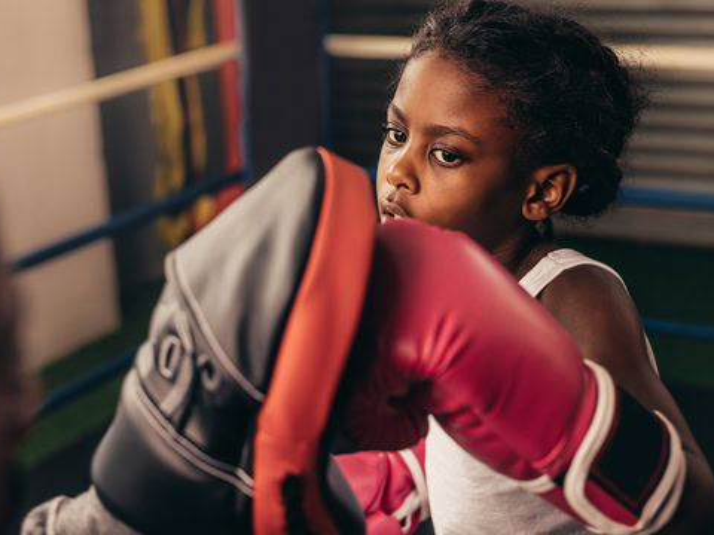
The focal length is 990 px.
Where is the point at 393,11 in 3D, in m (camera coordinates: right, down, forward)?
(0.15, -1.04, 4.01)

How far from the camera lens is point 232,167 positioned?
3605mm

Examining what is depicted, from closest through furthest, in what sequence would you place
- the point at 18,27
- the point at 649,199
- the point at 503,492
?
the point at 503,492, the point at 649,199, the point at 18,27

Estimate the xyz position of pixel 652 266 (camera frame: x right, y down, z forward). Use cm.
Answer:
(105, 0, 350)

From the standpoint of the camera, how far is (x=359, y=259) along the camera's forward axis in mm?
593

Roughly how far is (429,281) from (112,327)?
2.44m

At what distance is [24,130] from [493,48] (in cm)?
183

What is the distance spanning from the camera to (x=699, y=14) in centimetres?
357

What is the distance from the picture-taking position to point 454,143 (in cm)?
105

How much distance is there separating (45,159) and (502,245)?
6.15ft

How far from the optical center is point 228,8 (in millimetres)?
3413

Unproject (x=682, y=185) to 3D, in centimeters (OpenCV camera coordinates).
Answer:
(123, -31, 371)

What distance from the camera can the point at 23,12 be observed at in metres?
2.53

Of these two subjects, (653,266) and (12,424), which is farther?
(653,266)

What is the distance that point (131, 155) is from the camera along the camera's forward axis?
3108mm

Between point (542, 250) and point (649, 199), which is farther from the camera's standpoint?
point (649, 199)

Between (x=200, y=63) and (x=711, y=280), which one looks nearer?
(x=200, y=63)

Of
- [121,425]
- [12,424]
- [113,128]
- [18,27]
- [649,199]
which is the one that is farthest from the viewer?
[113,128]

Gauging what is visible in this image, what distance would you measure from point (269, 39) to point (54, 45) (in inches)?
35.2

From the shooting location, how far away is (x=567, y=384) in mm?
633

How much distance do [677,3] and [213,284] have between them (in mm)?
3388

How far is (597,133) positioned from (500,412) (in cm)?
55

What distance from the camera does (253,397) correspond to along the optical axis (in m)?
0.58
